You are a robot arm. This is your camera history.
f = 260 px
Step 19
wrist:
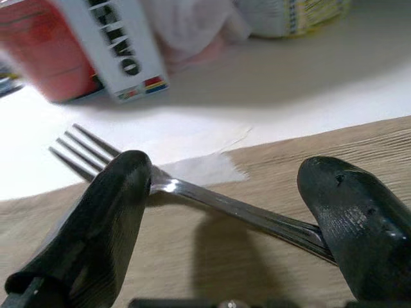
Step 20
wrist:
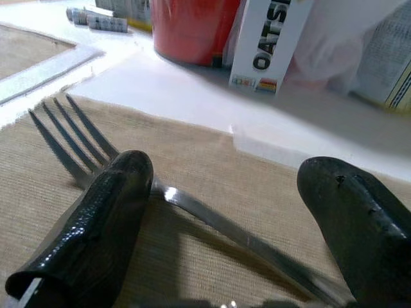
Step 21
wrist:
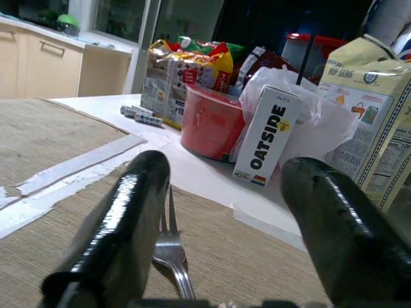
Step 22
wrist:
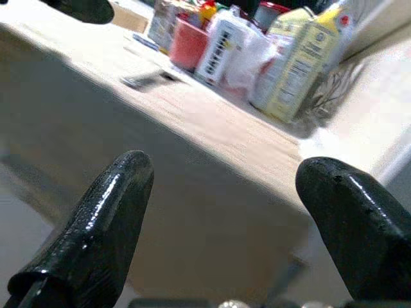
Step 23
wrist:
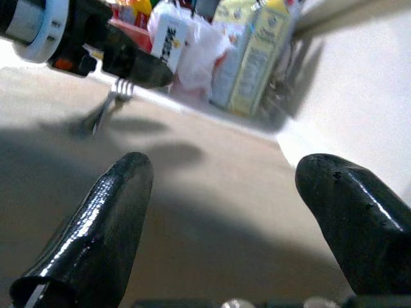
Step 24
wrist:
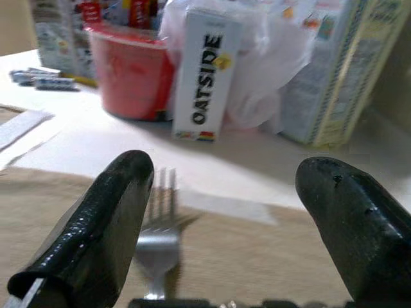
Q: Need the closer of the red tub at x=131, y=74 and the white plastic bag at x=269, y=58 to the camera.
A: It looks like the white plastic bag is nearer.
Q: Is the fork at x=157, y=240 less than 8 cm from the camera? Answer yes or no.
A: No
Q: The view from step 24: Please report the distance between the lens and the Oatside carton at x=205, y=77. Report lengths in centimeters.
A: I'd estimate 22.7 cm.
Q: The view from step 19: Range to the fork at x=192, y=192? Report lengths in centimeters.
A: Roughly 12.2 cm.
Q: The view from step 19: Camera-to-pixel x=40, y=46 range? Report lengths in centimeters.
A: It's 19.8 cm away.
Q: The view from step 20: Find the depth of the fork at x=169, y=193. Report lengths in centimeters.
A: The camera is 11.2 cm from the fork at x=169, y=193.
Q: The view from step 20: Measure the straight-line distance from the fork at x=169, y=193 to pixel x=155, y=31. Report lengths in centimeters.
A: That's roughly 21.4 cm.
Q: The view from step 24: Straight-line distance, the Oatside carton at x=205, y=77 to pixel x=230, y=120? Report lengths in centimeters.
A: About 5.8 cm apart.
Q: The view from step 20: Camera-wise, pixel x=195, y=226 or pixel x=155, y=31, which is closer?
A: Should be pixel x=195, y=226.
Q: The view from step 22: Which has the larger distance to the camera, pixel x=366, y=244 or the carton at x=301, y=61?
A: The carton at x=301, y=61 is further.
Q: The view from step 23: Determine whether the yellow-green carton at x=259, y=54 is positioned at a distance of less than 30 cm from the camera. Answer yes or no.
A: No
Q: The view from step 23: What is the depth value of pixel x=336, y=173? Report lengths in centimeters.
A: It's roughly 7.9 cm from the lens.
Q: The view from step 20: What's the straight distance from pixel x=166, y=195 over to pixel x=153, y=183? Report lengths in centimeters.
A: Approximately 0.9 cm.
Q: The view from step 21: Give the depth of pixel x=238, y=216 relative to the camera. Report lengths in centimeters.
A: It's 24.0 cm away.
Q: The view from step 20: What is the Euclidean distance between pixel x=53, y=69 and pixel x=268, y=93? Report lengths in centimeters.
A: Looks like 17.8 cm.
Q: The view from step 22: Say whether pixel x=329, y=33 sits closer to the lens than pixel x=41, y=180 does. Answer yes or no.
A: No
